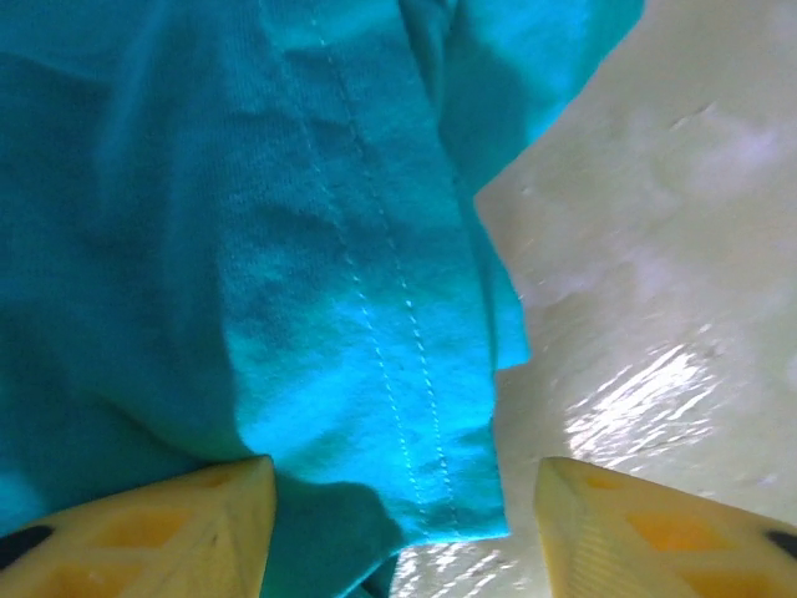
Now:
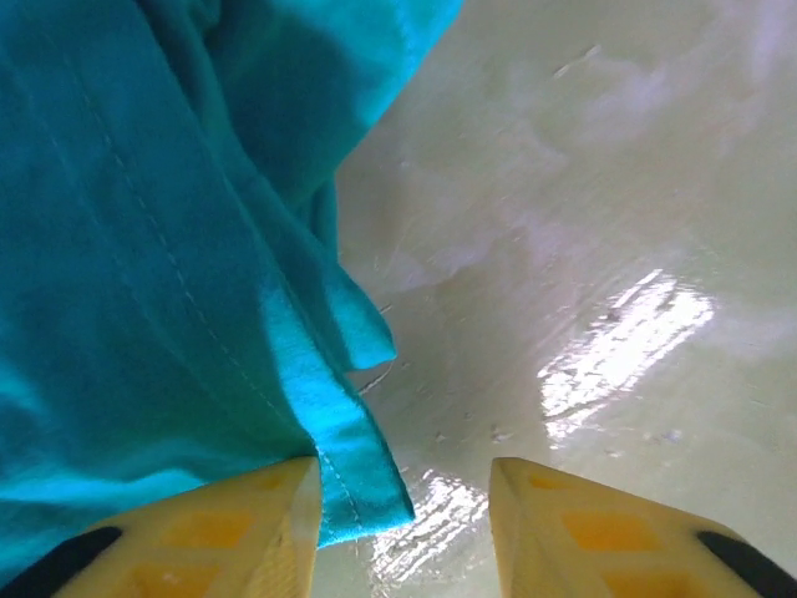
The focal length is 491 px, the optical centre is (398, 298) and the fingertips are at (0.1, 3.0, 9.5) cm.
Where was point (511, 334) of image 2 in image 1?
[612, 362]
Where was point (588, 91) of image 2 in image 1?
[702, 143]
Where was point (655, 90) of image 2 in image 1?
[765, 148]
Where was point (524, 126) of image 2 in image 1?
[641, 168]
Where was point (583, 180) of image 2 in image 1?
[692, 222]
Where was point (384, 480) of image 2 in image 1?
[491, 490]
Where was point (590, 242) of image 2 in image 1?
[695, 281]
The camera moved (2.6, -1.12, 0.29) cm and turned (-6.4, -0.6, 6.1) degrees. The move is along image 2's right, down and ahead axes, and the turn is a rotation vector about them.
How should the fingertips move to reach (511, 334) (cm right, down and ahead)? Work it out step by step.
In image 1: (612, 362)
Lens distortion: small
Corrected for the turn = (612, 362) rotated by (6.4, 0.6, -6.1) degrees = (620, 284)
Disparity in x = 620 - 511 = 109 px
Pixels from centre = 620 - 398 = 222 px
Depth = (focal length * move right - pixels from centre * move ahead) / disparity = (491 * 2.6 - 222 * 0.29) / 109 = (1276.6 - 64.38) / 109 = 1212.22 / 109 = 11.1 cm
Right of the camera = (x - centre x) * depth / focal length = (511 - 398) * 11.1 / 491 = 2.6 cm
Down from the camera = (y - centre y) * depth / focal length = (334 - 298) * 11.1 / 491 = 0.8 cm
Offset = (right, down, depth) - fingertips = (2.6, 0.8, 11.1) - (0.1, 3.0, 9.5) = (2.5, -2.2, 1.6) cm
Between the fingers? no
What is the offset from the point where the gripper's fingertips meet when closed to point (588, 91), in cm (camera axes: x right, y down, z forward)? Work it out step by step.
In image 1: (702, 143)
Lens distortion: small
Corrected for the turn = (702, 143) rotated by (6.4, 0.6, -6.1) degrees = (702, 45)
Disparity in x = 702 - 588 = 114 px
Pixels from centre = 702 - 398 = 304 px
Depth = (focal length * move right - pixels from centre * move ahead) / disparity = (491 * 2.6 - 304 * 0.29) / 114 = (1276.6 - 88.16) / 114 = 1188.44 / 114 = 10.4 cm
Right of the camera = (x - centre x) * depth / focal length = (588 - 398) * 10.4 / 491 = 4.0 cm
Down from the camera = (y - centre y) * depth / focal length = (91 - 298) * 10.4 / 491 = -4.4 cm
Offset = (right, down, depth) - fingertips = (4.0, -4.4, 10.4) - (0.1, 3.0, 9.5) = (3.9, -7.4, 0.9) cm
Between the fingers? no
